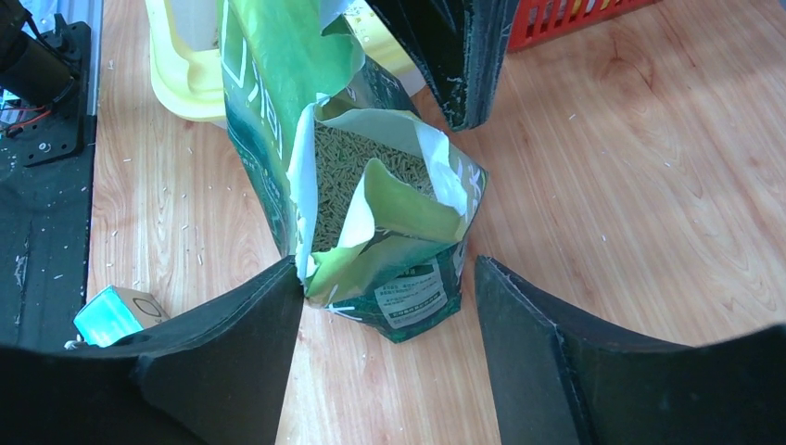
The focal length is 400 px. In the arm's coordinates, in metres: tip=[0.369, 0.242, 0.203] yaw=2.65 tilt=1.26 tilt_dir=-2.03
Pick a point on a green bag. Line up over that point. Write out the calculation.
Green bag: at (331, 134)
Where the gripper would land: (387, 267)
Error right in the image ≈ -0.013 m
Error up in the image ≈ 0.033 m
Image right, in the arm's axes = (cos(yaw), sin(yaw)) = (cos(2.65), sin(2.65)) = (-0.882, 0.472)
Image up, in the arm's axes = (-sin(yaw), cos(yaw)) = (-0.472, -0.882)
Move = error right · image right + error up · image up = -0.013 · (-0.882, 0.472) + 0.033 · (-0.472, -0.882) = (-0.004, -0.035) m
Goal = tip + move = (0.369, 0.242) + (-0.004, -0.035) = (0.365, 0.207) m
Distance to move = √((-0.004)² + (-0.035)²) = 0.035 m
Already lined up (within 0.02 m)? 0.035 ≥ 0.02, so no
